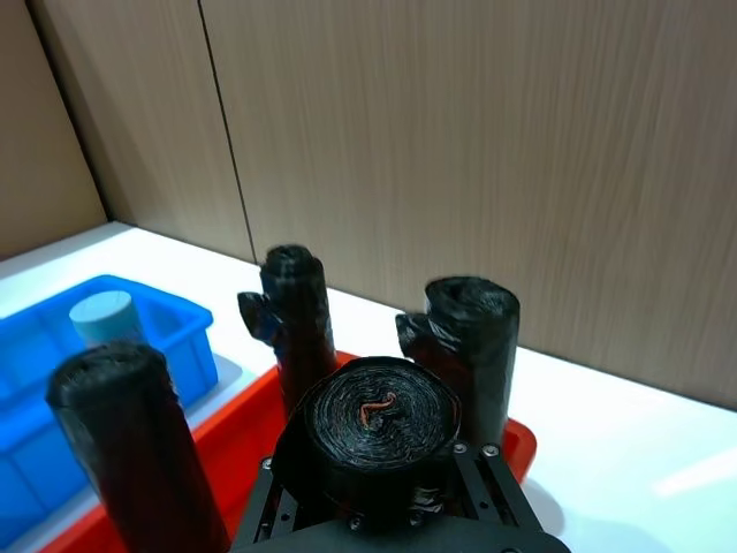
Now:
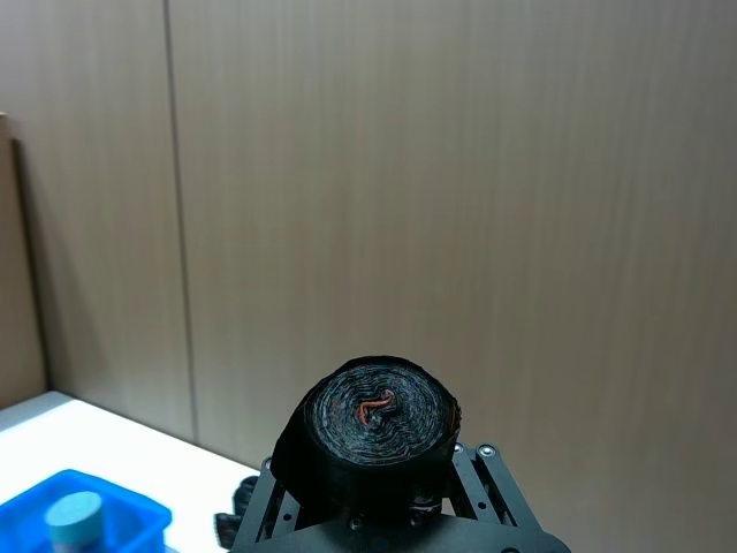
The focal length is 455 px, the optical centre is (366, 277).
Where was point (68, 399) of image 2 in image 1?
[127, 228]
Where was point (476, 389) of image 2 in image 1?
[631, 124]
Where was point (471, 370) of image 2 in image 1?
[626, 90]
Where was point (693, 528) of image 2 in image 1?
out of view
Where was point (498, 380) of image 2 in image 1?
[675, 99]
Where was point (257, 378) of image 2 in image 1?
[310, 168]
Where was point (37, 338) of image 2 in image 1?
[84, 164]
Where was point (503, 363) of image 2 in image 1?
[692, 63]
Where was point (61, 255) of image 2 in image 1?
[80, 55]
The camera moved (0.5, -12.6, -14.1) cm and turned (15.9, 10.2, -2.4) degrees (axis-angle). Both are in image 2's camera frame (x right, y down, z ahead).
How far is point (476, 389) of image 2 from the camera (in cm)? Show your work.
Match in image 1: (631, 124)
Lens distortion: small
Without the rotation = (631, 124) rotated by (-15.9, -10.2, 2.4) degrees = (525, 271)
Disparity in y = 271 − 389 = -118 px
Pixels from centre = 271 − 277 = -6 px
Depth = (focal length × move down − pixels from centre × move ahead) ÷ disparity = (455 × (-12.6) − (-6) × (-14.1)) ÷ (-118) = (-5733 − 84.6) ÷ (-118) = -5817.6 ÷ (-118) = 49.3 cm
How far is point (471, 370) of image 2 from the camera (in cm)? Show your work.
Match in image 1: (626, 90)
Lens distortion: small
Without the rotation = (626, 90) rotated by (-15.9, -10.2, 2.4) degrees = (519, 242)
Disparity in y = 242 − 370 = -128 px
Pixels from centre = 242 − 277 = -35 px
Depth = (focal length × move down − pixels from centre × move ahead) ÷ disparity = (455 × (-12.6) − (-35) × (-14.1)) ÷ (-128) = (-5733 − 493.5) ÷ (-128) = -6226.5 ÷ (-128) = 48.6 cm
